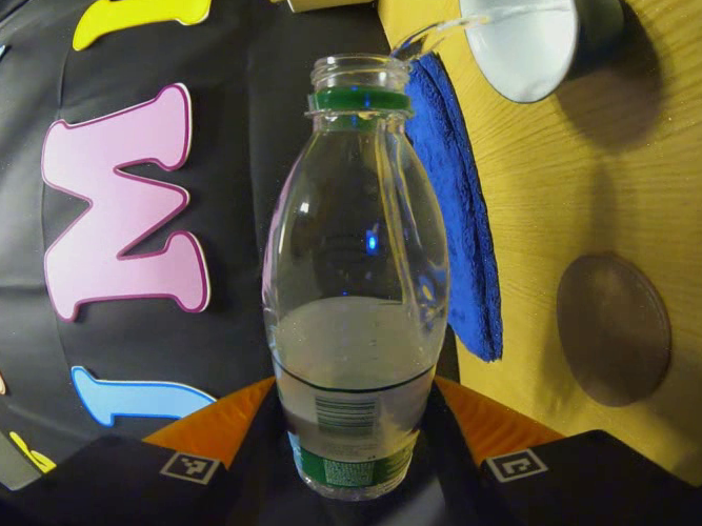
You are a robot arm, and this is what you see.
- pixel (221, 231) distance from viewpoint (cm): 40.1
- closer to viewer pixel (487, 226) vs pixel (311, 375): pixel (311, 375)
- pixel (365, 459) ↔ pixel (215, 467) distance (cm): 6.2
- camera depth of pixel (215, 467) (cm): 7.1
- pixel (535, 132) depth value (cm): 15.7
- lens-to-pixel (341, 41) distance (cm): 41.6
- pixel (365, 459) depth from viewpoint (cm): 11.1
